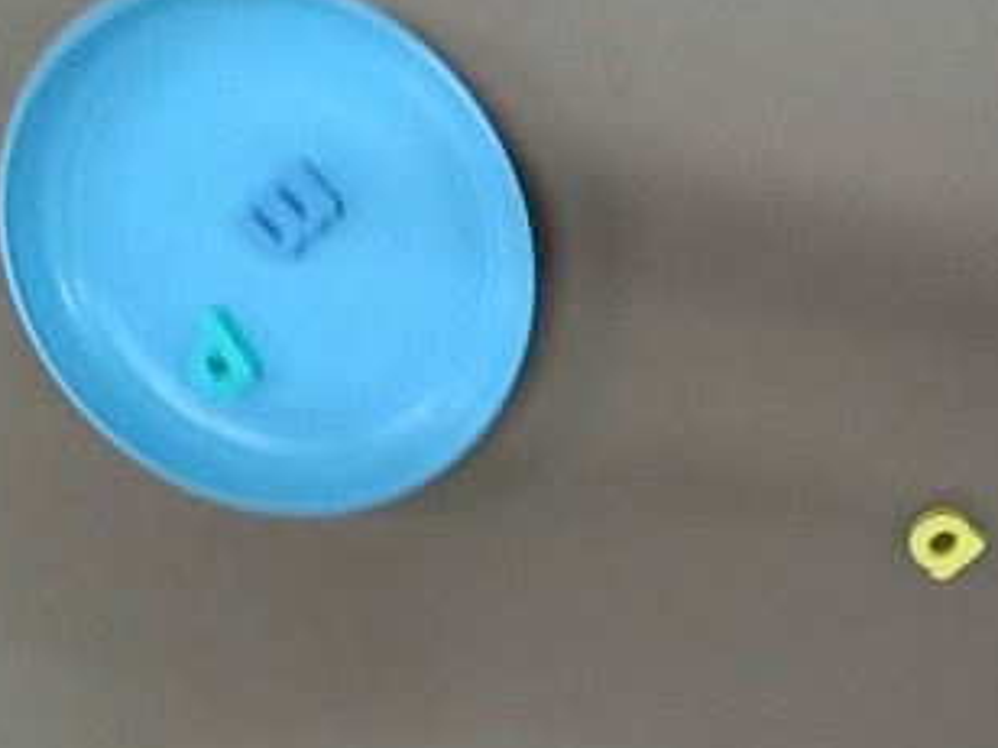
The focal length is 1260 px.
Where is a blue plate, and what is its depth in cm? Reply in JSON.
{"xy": [267, 225], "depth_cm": 46.4}
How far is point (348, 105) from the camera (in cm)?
44.5
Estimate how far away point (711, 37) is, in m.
0.43
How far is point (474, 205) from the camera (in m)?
0.45
